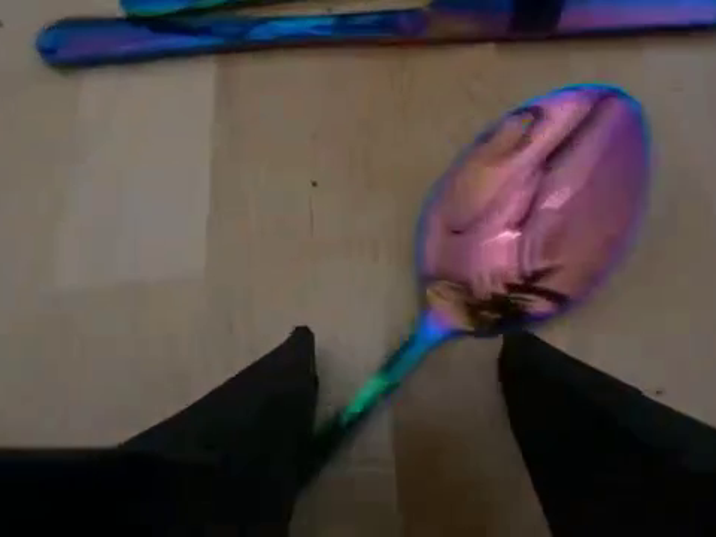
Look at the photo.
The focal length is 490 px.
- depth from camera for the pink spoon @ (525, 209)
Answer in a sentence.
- In this image, the depth of the pink spoon @ (525, 209) is roughly 3.9 inches.
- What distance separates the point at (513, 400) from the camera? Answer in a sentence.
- The camera depth at the point at (513, 400) is 3.7 inches.
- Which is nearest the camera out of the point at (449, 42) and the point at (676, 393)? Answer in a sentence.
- Depth-wise, of the point at (449, 42) and the point at (676, 393), the nearer is the point at (676, 393).
